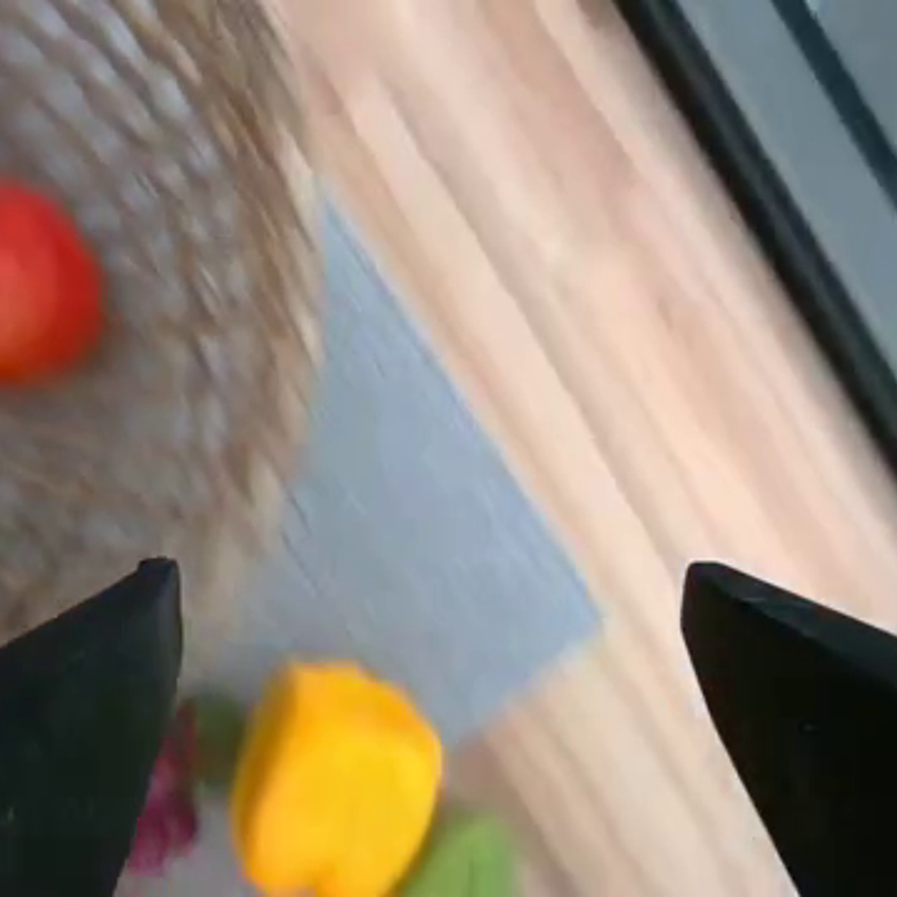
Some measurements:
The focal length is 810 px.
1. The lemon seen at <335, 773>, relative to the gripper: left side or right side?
I'm going with left.
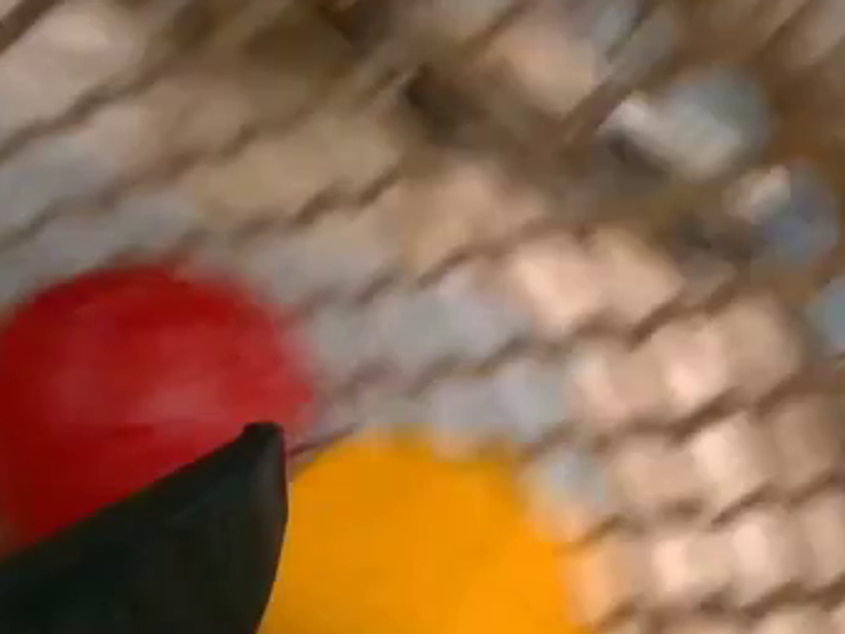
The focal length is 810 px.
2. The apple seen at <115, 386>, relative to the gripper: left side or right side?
I'm going with left.
